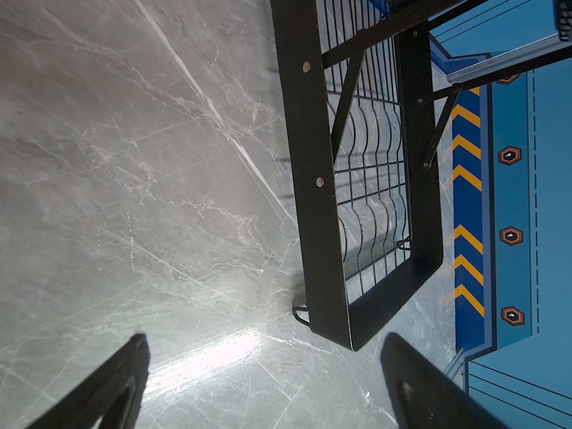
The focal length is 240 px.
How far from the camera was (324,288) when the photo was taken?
23.5 cm

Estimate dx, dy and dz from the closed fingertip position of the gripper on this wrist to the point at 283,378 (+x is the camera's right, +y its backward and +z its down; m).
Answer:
(0.003, -0.177, 0.123)

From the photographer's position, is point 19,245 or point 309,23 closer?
point 19,245

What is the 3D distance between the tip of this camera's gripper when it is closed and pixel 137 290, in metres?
0.130

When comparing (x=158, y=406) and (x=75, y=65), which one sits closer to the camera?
(x=75, y=65)

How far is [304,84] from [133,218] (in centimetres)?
17.7

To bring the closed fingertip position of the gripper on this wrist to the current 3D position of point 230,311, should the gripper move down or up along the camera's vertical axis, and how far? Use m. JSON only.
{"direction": "down", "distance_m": 0.038}

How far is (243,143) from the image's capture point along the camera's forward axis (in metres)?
0.235

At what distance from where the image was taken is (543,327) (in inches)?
25.39

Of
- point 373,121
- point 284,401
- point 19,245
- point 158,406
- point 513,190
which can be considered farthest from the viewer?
point 513,190

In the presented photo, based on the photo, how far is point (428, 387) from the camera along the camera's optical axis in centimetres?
7.8

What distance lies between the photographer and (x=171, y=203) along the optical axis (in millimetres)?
188

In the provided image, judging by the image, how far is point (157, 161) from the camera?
0.181 metres

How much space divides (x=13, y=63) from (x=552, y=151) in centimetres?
93.9

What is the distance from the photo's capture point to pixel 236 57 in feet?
0.753

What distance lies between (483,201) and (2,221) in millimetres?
924

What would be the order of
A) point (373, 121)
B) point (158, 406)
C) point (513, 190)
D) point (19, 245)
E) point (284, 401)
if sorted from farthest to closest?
point (513, 190) > point (373, 121) > point (284, 401) > point (158, 406) > point (19, 245)

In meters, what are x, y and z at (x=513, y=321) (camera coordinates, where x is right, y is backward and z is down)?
(0.592, -0.681, 0.263)

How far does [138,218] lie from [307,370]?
0.257 metres

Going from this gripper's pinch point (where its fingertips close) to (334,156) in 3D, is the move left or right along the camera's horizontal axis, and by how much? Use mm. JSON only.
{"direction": "right", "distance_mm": 48}

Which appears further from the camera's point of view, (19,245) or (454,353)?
(454,353)

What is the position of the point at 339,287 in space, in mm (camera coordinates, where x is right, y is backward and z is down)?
(47, -222, 62)

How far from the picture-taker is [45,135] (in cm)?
13.7

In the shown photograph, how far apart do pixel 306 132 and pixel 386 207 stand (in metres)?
0.266

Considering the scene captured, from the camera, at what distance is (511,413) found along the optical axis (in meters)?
0.693

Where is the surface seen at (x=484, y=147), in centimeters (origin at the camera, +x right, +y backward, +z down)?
(54.8, -71.0, -17.6)

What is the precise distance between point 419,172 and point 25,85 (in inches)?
18.74
